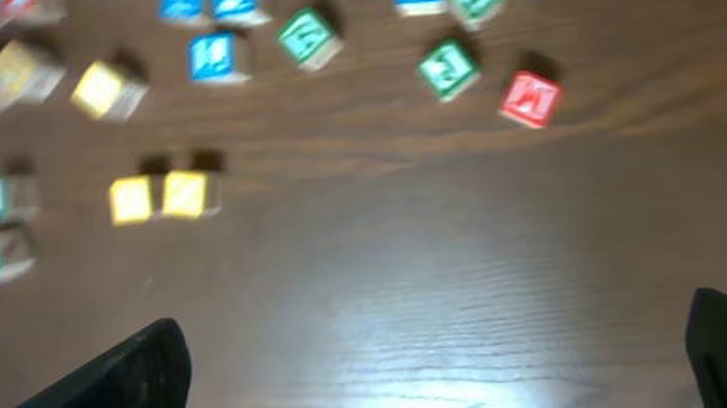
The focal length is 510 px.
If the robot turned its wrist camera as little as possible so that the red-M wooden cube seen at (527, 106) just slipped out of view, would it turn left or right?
left

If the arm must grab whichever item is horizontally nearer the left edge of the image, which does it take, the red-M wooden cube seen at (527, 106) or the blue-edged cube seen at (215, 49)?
the blue-edged cube

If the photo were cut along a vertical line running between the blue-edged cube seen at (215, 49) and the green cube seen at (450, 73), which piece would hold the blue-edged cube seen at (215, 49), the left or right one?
left

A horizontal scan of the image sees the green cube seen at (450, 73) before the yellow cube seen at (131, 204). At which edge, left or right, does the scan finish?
left

